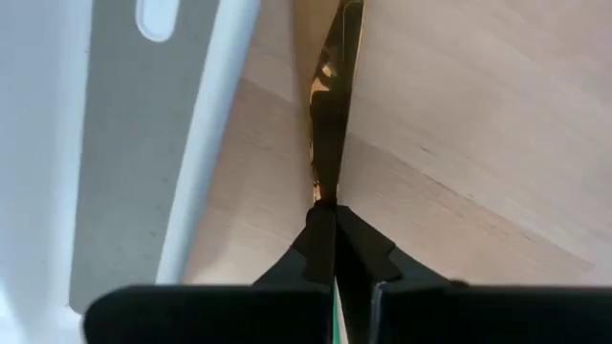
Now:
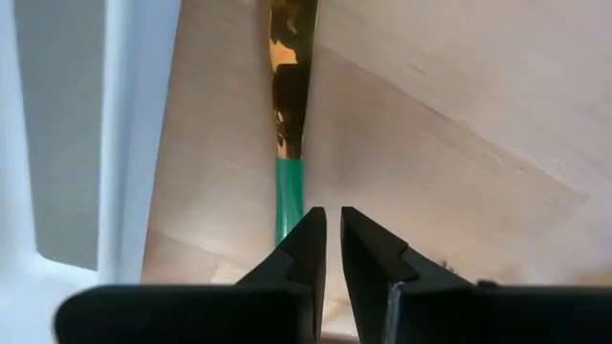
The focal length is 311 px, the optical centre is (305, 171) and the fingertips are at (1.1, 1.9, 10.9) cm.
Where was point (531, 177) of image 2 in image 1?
[536, 245]
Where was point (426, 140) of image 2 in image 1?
[436, 210]
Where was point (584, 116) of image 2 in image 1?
[581, 191]
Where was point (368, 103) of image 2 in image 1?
[384, 178]
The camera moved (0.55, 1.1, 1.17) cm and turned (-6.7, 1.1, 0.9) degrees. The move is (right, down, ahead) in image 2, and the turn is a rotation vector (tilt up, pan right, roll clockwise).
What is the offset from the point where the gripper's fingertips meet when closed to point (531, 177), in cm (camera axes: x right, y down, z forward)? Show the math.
In image 1: (536, 245)
Lens distortion: small
Without the rotation = (536, 245) rotated by (6.7, -1.1, -0.9) degrees = (523, 203)
Parallax in y = 203 - 177 = 26 px
Pixels from centre = 203 - 171 = 32 px
Depth = (focal length · move down - pixels from centre · move ahead) / parallax = (311 · 1.1 - 32 · 1.17) / 26 = (342.1 - 37.44) / 26 = 304.66 / 26 = 11.7 cm
Right of the camera = (x - centre x) · depth / focal length = (531 - 305) · 11.7 / 311 = 8.5 cm
Down from the camera = (y - centre y) · depth / focal length = (177 - 171) · 11.7 / 311 = 0.2 cm
Offset = (right, down, depth) - fingertips = (8.5, 0.2, 11.7) - (1.1, 1.9, 10.9) = (7.4, -1.7, 0.8) cm
Between the fingers? no
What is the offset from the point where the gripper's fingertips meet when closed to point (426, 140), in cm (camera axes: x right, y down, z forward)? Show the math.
In image 1: (436, 210)
Lens distortion: small
Without the rotation = (436, 210) rotated by (6.7, -1.1, -0.9) degrees = (428, 171)
Parallax in y = 171 - 140 = 31 px
Pixels from centre = 171 - 171 = 0 px
Depth = (focal length · move down - pixels from centre · move ahead) / parallax = (311 · 1.1 - 0 · 1.17) / 31 = (342.1 - 0) / 31 = 342.1 / 31 = 11.0 cm
Right of the camera = (x - centre x) · depth / focal length = (426 - 305) · 11.0 / 311 = 4.3 cm
Down from the camera = (y - centre y) · depth / focal length = (140 - 171) · 11.0 / 311 = -1.1 cm
Offset = (right, down, depth) - fingertips = (4.3, -1.1, 11.0) - (1.1, 1.9, 10.9) = (3.2, -3.0, 0.1) cm
Between the fingers? no
